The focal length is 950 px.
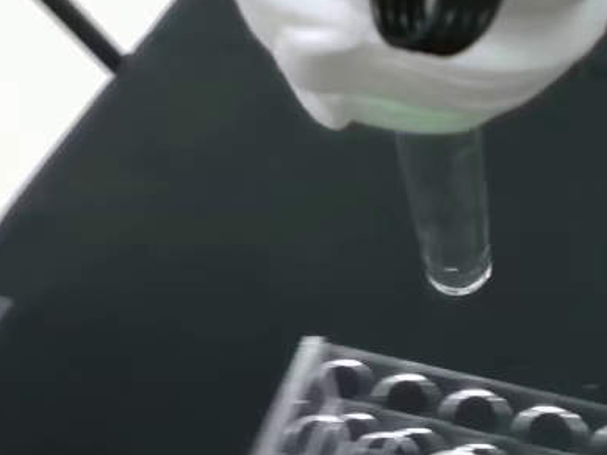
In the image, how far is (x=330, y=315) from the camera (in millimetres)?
453

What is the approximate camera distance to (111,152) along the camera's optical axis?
1.864 feet

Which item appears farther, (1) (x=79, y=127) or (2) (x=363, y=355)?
(1) (x=79, y=127)

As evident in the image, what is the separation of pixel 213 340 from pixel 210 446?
0.059 m

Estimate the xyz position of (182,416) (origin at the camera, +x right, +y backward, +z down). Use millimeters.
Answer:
(-54, -423, 85)

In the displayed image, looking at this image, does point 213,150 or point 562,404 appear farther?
point 213,150

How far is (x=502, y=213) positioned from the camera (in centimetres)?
48.5

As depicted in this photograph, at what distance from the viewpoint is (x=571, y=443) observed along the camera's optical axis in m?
0.382

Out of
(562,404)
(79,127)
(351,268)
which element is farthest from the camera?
(79,127)

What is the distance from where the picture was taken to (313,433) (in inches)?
15.64

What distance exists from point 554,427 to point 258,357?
0.134 meters

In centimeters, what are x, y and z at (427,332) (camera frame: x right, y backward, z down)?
(5.7, -43.8, 4.8)

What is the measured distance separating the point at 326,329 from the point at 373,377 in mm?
43

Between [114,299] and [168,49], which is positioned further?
[168,49]

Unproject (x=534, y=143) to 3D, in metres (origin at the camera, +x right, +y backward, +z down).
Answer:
(0.124, -0.520, -0.045)

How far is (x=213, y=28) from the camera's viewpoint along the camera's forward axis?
25.54 inches

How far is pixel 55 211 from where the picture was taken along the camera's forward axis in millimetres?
536

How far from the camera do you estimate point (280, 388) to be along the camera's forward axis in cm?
42.4

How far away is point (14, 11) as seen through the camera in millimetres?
1720

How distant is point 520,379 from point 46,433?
211 mm

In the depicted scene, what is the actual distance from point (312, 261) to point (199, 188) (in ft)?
0.299

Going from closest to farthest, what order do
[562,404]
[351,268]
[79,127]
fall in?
[562,404]
[351,268]
[79,127]
